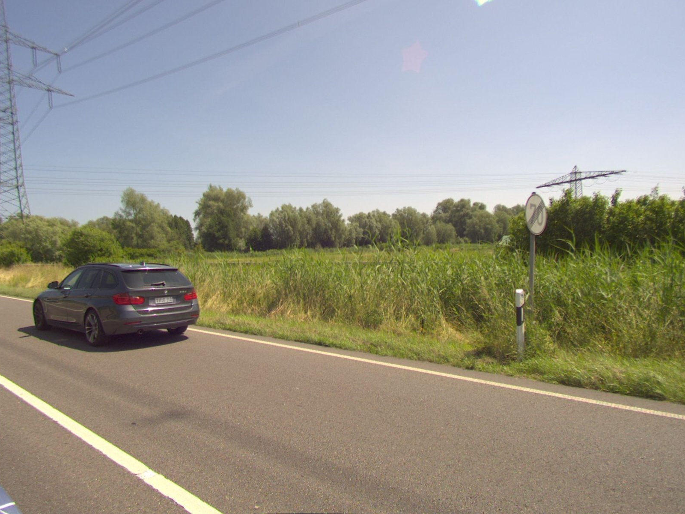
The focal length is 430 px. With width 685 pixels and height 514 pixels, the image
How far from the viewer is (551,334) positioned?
608 cm

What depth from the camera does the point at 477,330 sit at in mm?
8663

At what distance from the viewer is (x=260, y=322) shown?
9.62 m

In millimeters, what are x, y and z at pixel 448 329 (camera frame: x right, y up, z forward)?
(1999, -1345, 8358)

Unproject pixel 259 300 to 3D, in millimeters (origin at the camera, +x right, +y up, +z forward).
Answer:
(-2243, -1137, 11320)

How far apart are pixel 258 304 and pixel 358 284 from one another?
2.80 m

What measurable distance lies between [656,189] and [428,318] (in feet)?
30.0

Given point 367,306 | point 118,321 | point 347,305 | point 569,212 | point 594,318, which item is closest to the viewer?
point 118,321

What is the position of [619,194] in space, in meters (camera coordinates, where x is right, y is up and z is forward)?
(8.66, 1.90, 14.13)

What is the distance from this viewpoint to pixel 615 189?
46.7 ft

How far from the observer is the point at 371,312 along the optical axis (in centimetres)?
966

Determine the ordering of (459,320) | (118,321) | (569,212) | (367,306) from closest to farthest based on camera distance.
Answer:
(118,321)
(459,320)
(367,306)
(569,212)

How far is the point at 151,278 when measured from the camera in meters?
6.24

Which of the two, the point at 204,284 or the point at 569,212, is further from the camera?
the point at 569,212

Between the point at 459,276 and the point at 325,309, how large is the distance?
11.2 feet

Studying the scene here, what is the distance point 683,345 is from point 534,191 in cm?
296

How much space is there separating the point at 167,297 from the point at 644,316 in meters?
7.63

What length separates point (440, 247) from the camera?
1023 cm

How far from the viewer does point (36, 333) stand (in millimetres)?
8406

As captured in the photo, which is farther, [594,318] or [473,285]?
[473,285]

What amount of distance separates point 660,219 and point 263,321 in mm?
11763

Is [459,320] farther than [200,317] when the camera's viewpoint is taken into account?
Yes

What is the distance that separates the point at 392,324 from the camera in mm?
9006
